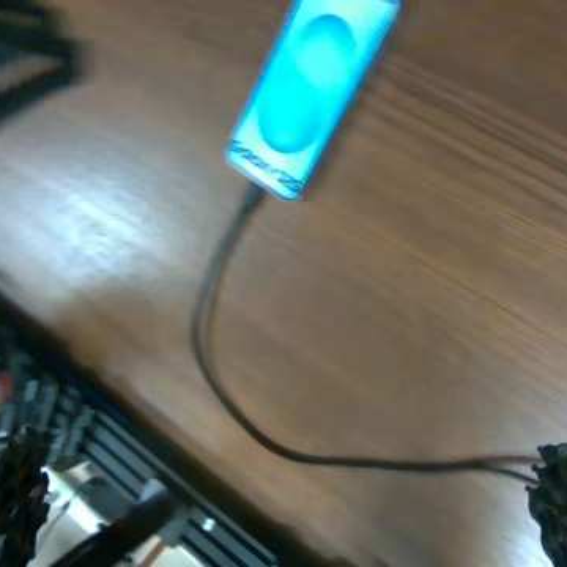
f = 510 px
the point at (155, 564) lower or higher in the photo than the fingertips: lower
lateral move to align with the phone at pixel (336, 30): right by 2.7 cm
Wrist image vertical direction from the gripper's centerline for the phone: up
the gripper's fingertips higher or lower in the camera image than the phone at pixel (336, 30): lower
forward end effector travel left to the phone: 30.4 cm
